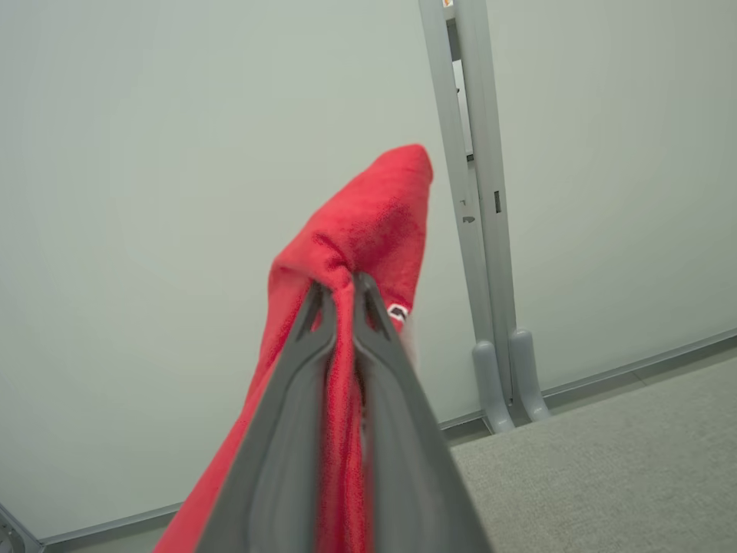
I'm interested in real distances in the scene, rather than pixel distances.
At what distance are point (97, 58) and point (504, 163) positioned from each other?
545 mm

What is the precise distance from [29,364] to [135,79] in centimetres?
47.2

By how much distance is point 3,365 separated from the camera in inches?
20.61

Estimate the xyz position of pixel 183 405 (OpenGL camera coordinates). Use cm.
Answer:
(-31.6, -22.1, -61.5)

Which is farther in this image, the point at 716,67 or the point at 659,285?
the point at 659,285

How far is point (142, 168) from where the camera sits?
45.7 cm

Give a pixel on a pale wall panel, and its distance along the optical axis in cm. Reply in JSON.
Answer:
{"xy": [66, 191], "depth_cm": 44.7}

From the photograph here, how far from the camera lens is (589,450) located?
340 millimetres

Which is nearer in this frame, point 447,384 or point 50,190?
point 50,190

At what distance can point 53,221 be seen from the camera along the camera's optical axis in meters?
0.458

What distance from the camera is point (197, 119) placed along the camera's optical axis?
1.471ft

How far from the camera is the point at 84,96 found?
41.0 centimetres

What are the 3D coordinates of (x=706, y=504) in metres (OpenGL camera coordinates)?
(0.235, -0.159, -0.277)

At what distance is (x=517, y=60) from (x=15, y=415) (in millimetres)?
944

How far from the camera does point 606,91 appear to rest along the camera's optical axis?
1.755 feet

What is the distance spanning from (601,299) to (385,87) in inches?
20.23

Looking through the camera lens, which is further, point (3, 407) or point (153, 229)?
point (3, 407)

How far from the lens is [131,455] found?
0.638 m

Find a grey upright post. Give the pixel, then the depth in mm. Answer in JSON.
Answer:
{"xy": [491, 164], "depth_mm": 551}
